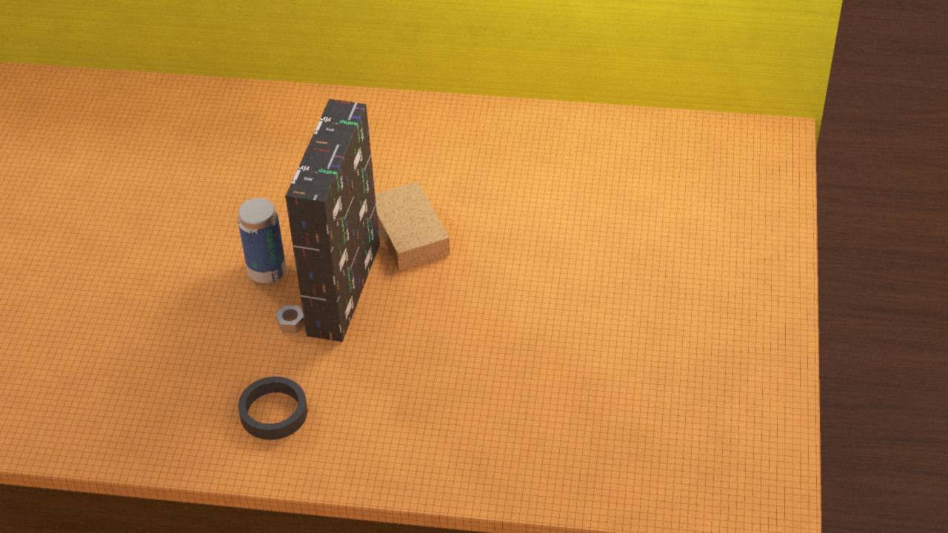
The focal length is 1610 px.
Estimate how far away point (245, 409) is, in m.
2.305
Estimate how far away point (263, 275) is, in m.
2.485
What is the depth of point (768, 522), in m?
2.178
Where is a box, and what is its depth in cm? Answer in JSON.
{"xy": [410, 226], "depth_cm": 252.9}
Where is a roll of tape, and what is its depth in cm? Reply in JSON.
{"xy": [275, 428], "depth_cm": 227.9}
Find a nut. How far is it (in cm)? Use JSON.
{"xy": [290, 314], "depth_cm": 244.9}
